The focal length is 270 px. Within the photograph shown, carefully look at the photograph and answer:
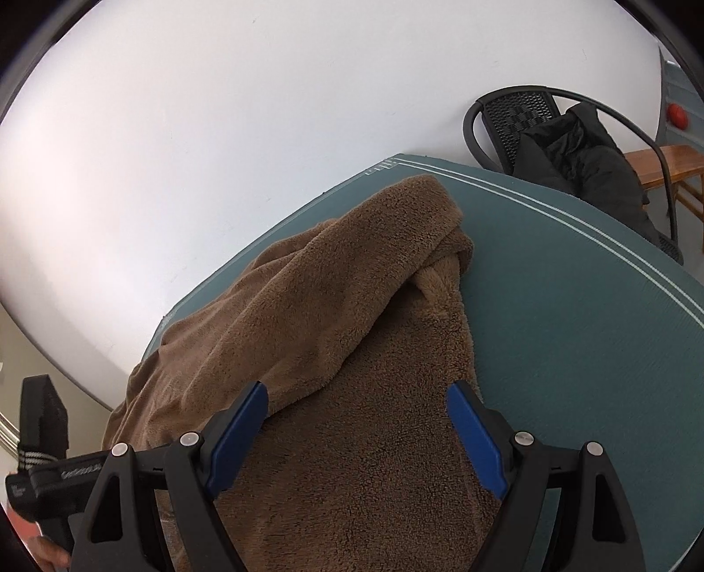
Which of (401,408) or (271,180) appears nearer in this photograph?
(401,408)

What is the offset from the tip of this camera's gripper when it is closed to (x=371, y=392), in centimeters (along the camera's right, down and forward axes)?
(0.9, 1.5, 2.9)

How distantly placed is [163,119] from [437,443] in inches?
27.16

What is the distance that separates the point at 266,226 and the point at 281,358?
0.493 metres

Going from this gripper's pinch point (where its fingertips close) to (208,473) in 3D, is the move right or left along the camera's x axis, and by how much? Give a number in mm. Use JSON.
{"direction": "left", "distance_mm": 42}

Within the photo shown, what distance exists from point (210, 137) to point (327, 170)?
0.890 feet

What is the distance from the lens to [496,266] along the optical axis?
0.192 metres

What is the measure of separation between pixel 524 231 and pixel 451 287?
103mm

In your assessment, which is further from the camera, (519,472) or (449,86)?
(449,86)

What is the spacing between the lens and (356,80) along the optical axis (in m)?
0.420

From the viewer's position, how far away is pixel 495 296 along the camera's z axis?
6.90 inches

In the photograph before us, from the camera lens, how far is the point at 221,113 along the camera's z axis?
1.319 ft

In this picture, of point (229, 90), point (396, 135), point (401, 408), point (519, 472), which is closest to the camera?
point (519, 472)

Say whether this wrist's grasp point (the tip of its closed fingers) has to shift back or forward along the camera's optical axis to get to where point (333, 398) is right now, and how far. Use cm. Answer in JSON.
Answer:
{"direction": "forward", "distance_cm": 3.7}

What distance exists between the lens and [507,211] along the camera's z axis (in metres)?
0.227

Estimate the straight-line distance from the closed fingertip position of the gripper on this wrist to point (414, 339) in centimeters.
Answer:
5.6

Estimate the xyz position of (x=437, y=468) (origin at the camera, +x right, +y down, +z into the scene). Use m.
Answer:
(0.040, 0.078, 0.111)

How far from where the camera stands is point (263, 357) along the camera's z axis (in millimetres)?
169

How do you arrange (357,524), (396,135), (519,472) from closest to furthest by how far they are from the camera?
1. (519,472)
2. (357,524)
3. (396,135)

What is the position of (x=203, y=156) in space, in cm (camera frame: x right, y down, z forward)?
(-32.2, -31.9, 45.0)

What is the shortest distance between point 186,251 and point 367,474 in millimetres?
647

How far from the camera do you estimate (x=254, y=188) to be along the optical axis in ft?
1.725

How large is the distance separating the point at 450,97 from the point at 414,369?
63.5 cm

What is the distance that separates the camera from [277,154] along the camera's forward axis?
494 mm

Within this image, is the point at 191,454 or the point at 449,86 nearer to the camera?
the point at 191,454

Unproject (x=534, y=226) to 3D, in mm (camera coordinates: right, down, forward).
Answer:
(160, -71, 196)

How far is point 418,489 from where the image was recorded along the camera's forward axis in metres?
0.106
